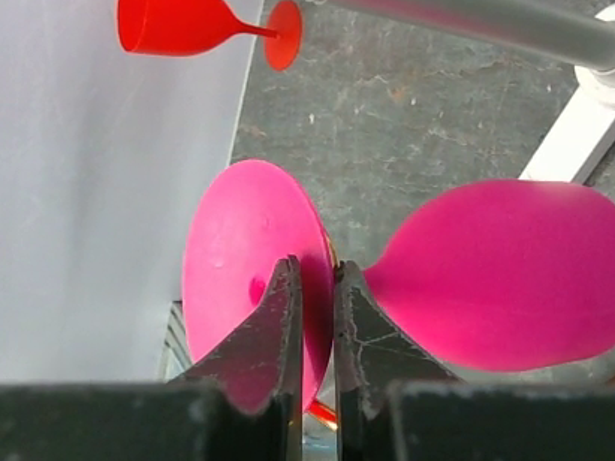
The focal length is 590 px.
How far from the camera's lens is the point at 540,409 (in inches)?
1.33

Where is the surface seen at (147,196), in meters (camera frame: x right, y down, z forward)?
(-0.215, -0.046, 0.794)

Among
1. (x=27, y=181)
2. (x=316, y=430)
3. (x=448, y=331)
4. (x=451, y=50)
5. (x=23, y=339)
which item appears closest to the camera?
(x=448, y=331)

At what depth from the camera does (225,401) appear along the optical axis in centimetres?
3.6

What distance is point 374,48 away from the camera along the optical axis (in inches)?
19.84

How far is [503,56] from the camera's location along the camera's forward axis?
394 mm

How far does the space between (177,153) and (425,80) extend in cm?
42.5

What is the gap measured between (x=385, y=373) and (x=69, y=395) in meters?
0.05

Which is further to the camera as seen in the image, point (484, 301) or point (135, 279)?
point (135, 279)

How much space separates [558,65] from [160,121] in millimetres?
524

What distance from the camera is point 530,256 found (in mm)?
192

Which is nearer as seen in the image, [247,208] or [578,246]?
[247,208]

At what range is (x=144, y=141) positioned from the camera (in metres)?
0.75

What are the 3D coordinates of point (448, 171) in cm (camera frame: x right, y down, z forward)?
(10.7, -4.5, 44.1)

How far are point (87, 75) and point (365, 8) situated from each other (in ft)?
1.88

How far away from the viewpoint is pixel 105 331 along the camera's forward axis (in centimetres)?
86.9

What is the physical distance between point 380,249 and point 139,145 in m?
0.39

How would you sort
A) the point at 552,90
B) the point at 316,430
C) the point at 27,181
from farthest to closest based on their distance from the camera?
the point at 27,181
the point at 316,430
the point at 552,90

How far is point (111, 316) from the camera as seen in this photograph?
0.86m

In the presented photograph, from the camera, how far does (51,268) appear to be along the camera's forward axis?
0.78 metres

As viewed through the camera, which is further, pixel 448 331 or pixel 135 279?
pixel 135 279

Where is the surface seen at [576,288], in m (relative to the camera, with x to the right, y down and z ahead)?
(0.092, 0.020, 0.196)

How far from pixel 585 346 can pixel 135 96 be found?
0.63m
